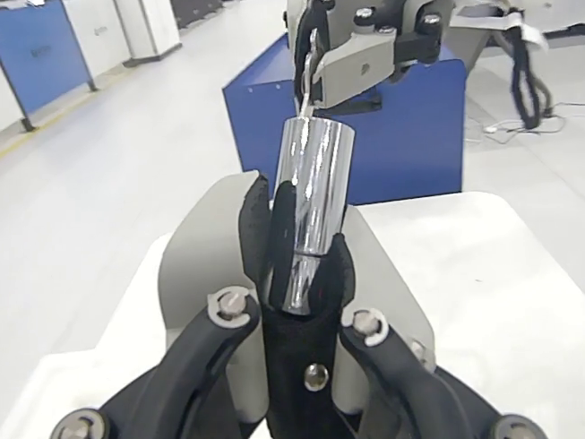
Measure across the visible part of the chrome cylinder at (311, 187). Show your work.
Real size ≈ 5.5 cm
Edge pixels: (295, 313), (320, 117)
Apparent size = √((320 − 295)² + (313 − 117)²) = 198 px
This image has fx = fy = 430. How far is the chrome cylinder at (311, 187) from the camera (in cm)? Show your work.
Depth = focal length × real size ÷ apparent size = 430 × 5.5 ÷ 198 = 11.9 cm
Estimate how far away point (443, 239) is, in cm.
63.2
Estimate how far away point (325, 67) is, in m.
0.183
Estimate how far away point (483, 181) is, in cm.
201.8
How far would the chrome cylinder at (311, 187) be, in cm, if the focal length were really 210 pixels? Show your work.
Depth = focal length × real size ÷ apparent size = 210 × 5.5 ÷ 198 = 5.8 cm
